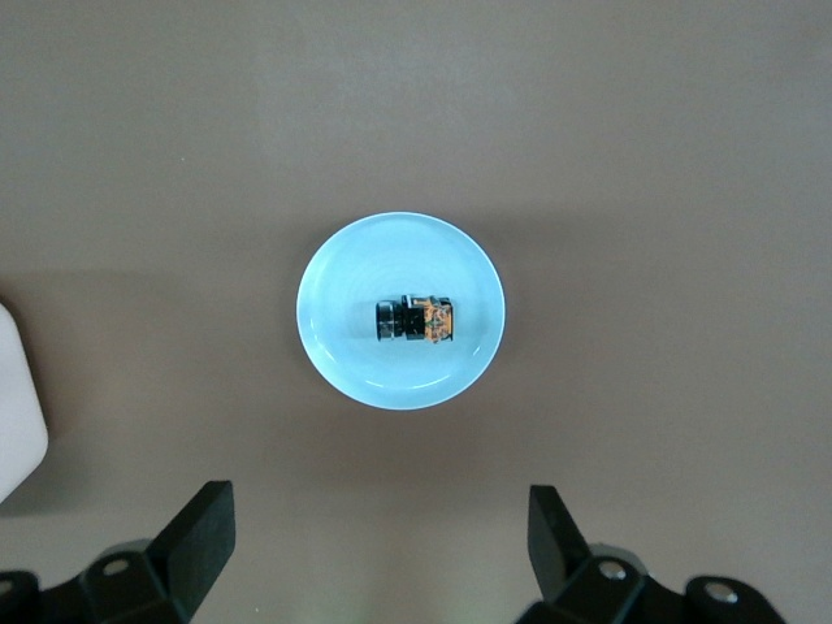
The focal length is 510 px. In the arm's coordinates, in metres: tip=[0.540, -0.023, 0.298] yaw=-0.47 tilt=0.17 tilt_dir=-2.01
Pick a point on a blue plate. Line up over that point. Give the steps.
Blue plate: at (391, 254)
Spot straight below the gripper: (401, 284)
Error right in the picture ~ -0.007 m
Error up in the picture ~ 0.028 m
Picture right, in the arm's axes = (cos(yaw), sin(yaw)) = (cos(-0.47), sin(-0.47)) = (0.892, -0.453)
Picture up, in the arm's axes = (-sin(yaw), cos(yaw)) = (0.453, 0.892)
Move = error right * picture right + error up * picture up = -0.007 * (0.892, -0.453) + 0.028 * (0.453, 0.892) = (0.006, 0.028) m
Target = tip + move = (0.540, -0.023) + (0.006, 0.028) = (0.546, 0.005) m
Distance to move = sqrt(0.006**2 + 0.028**2) = 0.029 m
Lined up before the move (within 0.02 m)? 0.029 >= 0.02, so no
